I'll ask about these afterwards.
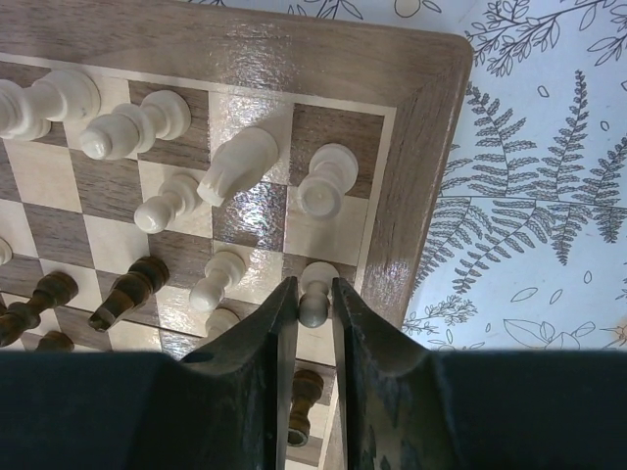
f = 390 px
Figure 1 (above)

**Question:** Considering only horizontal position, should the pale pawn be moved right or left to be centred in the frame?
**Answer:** right

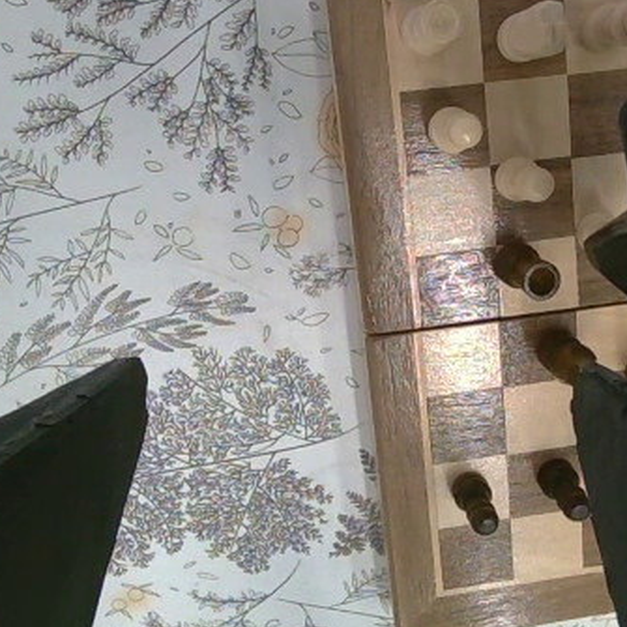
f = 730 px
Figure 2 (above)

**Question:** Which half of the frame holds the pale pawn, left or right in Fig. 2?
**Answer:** right

